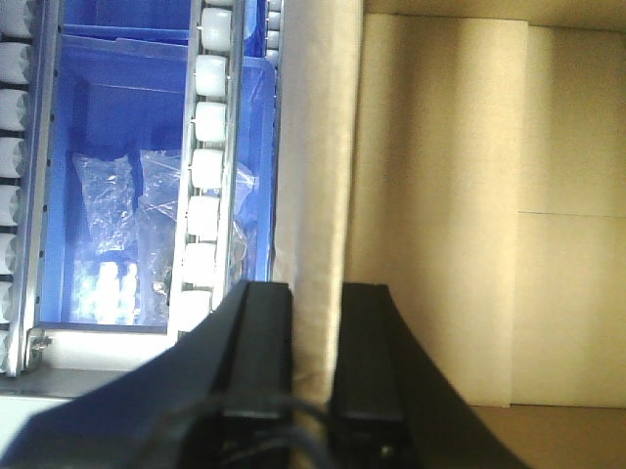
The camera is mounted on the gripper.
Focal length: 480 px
> How far off is point (273, 384) from whoever took this picture?
[1] 17.0 cm [2] 4.1 cm [3] 8.4 cm
3
> Tell me how far it is between point (273, 384) and point (510, 119).
[1] 31.0 cm [2] 177.6 cm [3] 99.3 cm [4] 55.5 cm
1
> Give me the depth of point (480, 23).
[1] 12.4 cm [2] 20.6 cm [3] 7.5 cm [4] 34.3 cm
4
> distance camera point (199, 390)
[1] 7.4 cm [2] 12.0 cm
1
